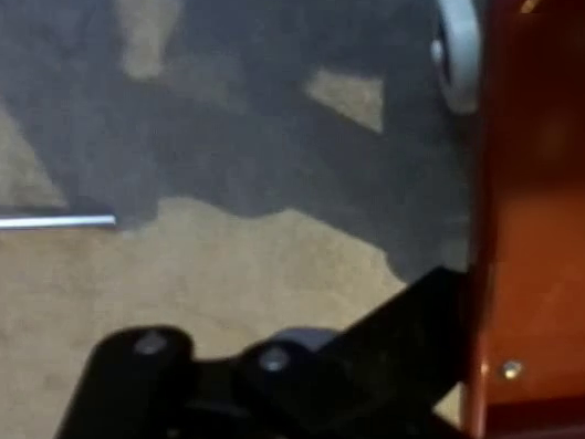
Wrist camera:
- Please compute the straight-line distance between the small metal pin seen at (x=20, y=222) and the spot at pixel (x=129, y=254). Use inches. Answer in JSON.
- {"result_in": 0.8}
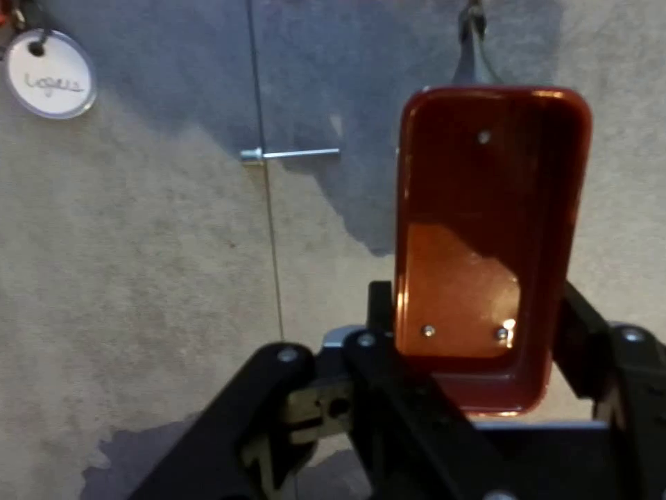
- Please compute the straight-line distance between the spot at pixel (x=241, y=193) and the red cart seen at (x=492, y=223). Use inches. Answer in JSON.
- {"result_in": 4.5}
